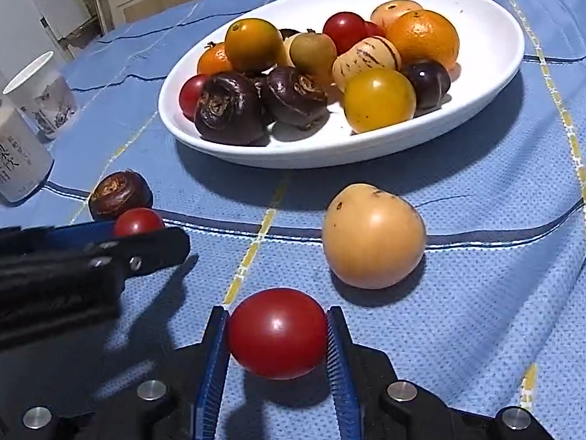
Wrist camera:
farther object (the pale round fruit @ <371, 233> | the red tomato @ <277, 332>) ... pale round fruit
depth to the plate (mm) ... 208
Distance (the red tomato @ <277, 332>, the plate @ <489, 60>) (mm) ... 217
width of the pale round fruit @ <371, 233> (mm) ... 40
